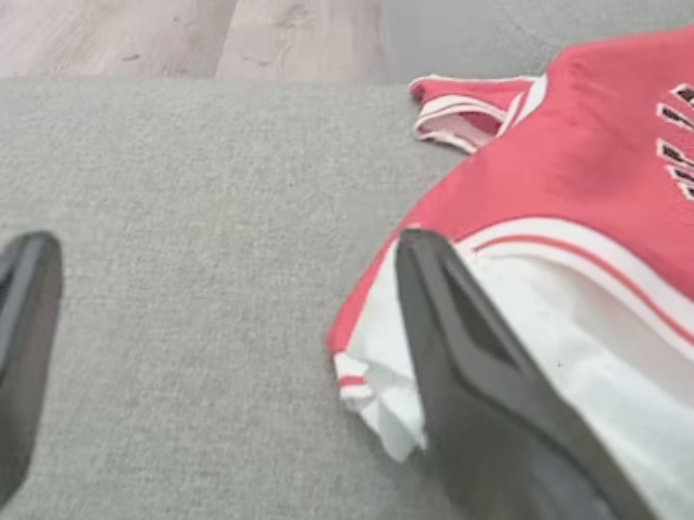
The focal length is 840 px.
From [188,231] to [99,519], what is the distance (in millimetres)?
120

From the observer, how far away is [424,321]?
9.6cm

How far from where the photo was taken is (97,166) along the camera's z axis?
339 millimetres

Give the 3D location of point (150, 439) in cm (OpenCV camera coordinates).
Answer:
(-5.1, 4.7, 21.9)

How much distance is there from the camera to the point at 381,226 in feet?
0.996

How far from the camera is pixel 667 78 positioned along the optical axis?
38.0 cm

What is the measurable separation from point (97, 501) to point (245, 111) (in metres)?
0.224

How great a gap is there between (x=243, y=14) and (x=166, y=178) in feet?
4.314

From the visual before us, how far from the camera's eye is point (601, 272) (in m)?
0.206

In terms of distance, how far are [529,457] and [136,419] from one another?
16.5cm

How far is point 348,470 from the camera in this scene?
8.42 inches

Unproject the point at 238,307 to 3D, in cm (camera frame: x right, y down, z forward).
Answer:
(-3.4, 1.5, 26.2)

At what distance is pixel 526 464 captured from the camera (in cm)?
7.8

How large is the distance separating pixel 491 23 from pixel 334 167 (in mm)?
370

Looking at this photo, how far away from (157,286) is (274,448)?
0.253 feet

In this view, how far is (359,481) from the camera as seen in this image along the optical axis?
0.697 ft

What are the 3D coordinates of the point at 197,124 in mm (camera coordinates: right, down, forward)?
(-67, -61, 373)

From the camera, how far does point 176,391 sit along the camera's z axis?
0.233 m
